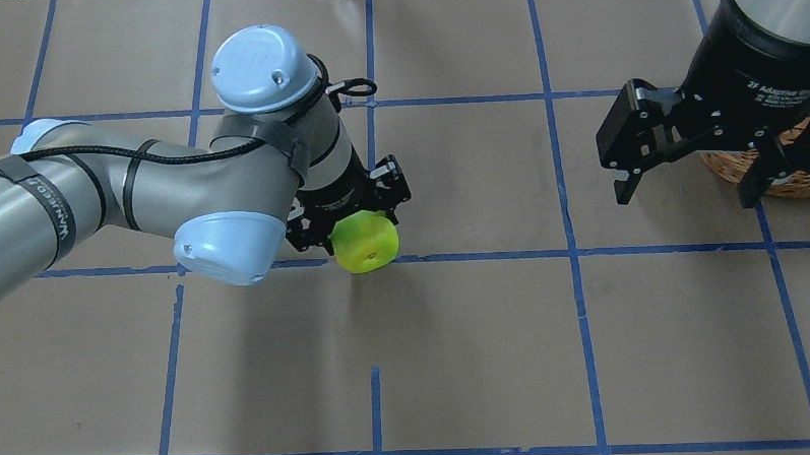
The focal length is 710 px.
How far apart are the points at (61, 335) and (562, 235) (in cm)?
62.9
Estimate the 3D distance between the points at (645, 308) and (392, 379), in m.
0.311
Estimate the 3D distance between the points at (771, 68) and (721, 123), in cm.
6.7
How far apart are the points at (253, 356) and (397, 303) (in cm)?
18.4
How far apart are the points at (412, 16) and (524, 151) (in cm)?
27.7
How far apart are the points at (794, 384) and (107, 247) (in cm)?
83.5
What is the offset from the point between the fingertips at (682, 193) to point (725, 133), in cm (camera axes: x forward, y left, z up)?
-8.6, 1.2, 2.8
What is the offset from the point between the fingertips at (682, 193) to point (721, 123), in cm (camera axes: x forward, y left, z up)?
-8.6, 1.5, 3.5
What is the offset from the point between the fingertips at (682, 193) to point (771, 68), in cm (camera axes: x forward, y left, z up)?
-15.2, 2.1, 5.1
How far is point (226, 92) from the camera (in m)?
0.538
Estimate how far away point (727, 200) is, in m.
0.893
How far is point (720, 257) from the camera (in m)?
0.862
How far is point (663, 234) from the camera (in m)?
0.874
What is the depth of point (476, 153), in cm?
94.1
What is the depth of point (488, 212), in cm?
90.2
